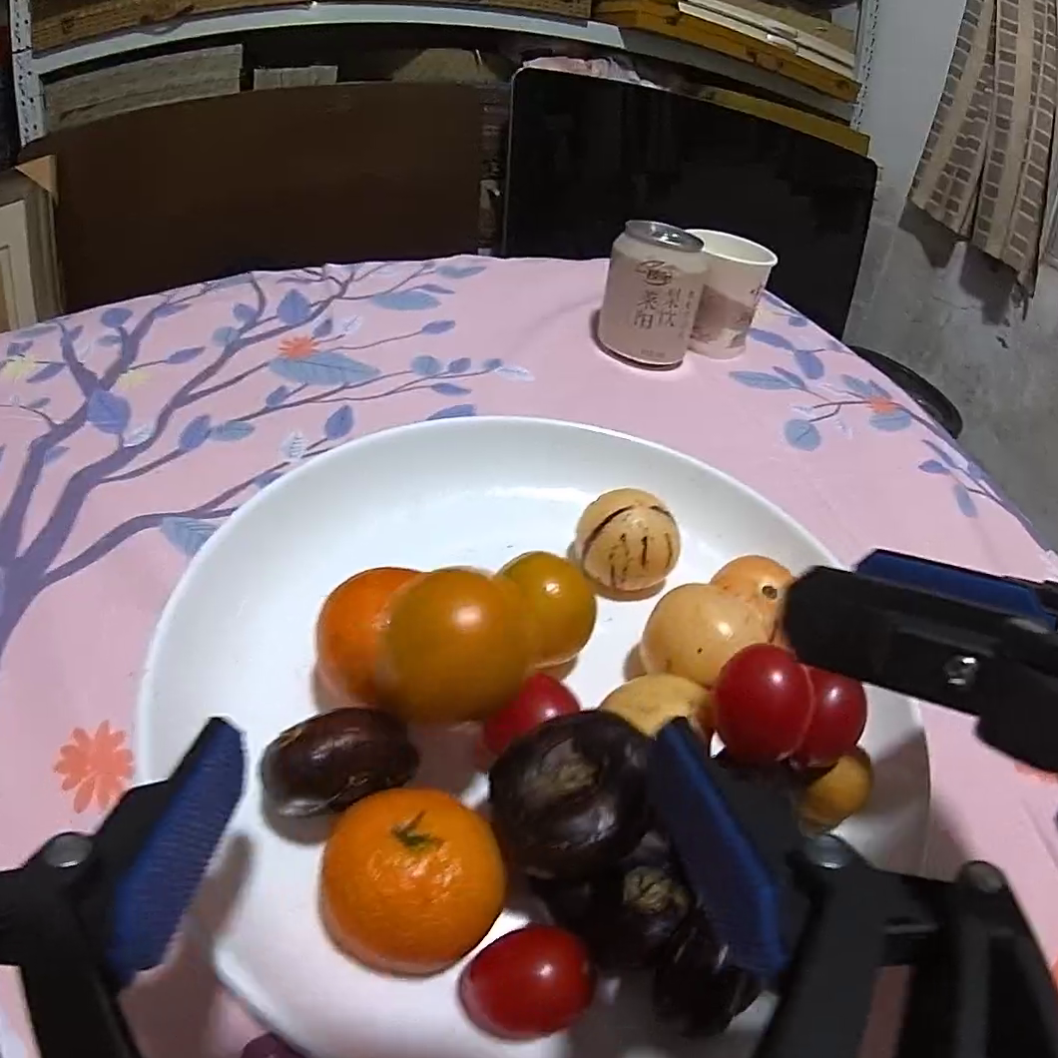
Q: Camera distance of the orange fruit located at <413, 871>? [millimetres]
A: Somewhere near 123 millimetres.
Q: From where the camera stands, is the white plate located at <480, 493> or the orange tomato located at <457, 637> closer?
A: It's the orange tomato.
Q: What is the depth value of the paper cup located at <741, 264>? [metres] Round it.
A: Maybe 0.35 metres.
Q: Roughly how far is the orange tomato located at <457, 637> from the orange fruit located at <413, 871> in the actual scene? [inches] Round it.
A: Best guess: 2 inches.
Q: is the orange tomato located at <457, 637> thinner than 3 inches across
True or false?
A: true
